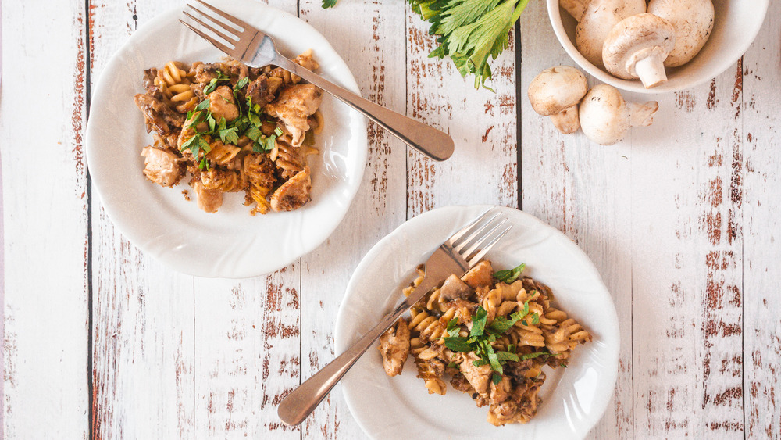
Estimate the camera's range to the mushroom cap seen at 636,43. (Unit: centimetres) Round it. 37cm
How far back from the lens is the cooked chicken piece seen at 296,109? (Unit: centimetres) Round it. 42cm
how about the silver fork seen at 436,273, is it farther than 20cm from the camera yep
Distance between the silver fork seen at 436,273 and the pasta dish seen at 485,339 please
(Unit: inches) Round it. 2in
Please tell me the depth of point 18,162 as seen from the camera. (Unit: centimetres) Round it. 47cm
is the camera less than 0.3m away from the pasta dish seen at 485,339 nope
